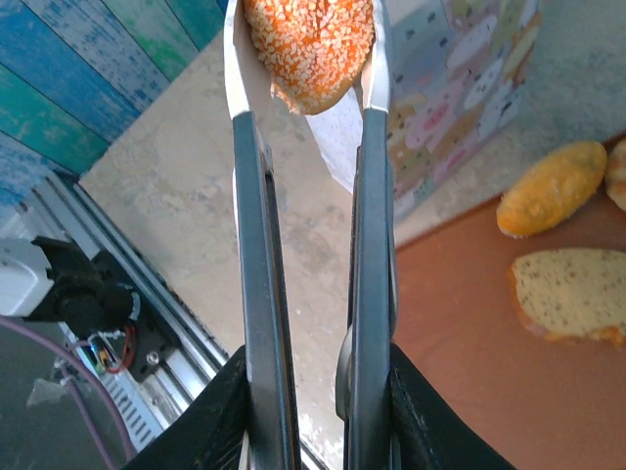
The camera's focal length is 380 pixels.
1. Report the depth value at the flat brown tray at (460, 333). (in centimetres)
Somewhere near 38.9 cm.
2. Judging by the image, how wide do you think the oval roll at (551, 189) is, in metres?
It measures about 0.058 m.
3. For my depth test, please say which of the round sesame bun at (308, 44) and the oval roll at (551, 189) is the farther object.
Farther: the oval roll
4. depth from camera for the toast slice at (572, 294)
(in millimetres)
Approximately 353 mm.
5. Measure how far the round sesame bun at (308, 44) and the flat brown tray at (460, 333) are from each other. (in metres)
0.338 m
